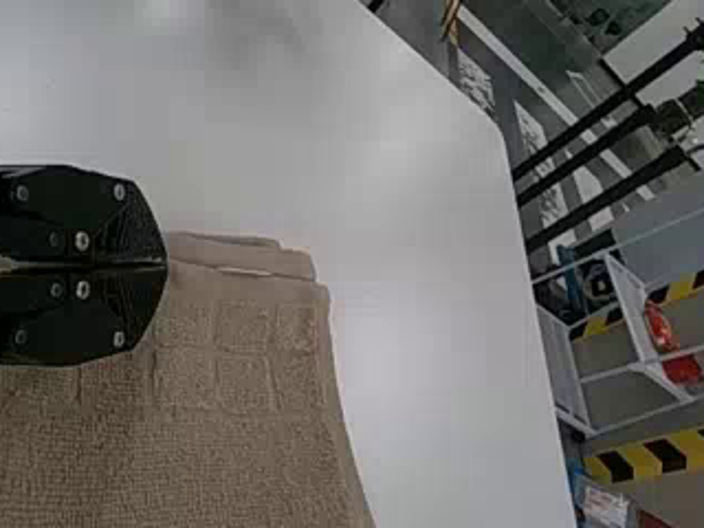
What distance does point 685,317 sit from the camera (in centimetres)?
202.7

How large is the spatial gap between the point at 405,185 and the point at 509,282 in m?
0.160

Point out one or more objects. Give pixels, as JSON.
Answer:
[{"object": "towel", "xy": [238, 438]}]

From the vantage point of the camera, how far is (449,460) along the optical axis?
1.105ft

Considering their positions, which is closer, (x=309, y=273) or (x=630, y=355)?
(x=309, y=273)

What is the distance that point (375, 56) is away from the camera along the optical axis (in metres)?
0.623

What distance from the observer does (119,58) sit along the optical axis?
0.327 m

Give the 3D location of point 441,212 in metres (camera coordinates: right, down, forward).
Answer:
(0.095, -0.056, 0.519)

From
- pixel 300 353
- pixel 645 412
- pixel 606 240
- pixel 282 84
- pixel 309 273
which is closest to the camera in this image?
pixel 300 353

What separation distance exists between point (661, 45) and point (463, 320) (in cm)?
745.8

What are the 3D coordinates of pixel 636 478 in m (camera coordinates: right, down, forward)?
(1.108, 0.837, 1.915)

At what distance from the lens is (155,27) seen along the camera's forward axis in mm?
369

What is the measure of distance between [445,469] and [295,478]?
12.9 cm

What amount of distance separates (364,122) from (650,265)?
87.27 inches

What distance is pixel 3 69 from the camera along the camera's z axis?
26.2 centimetres

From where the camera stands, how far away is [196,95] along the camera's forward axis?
0.361m

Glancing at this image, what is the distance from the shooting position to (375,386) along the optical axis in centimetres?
32.6

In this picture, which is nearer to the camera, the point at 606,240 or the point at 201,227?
the point at 201,227
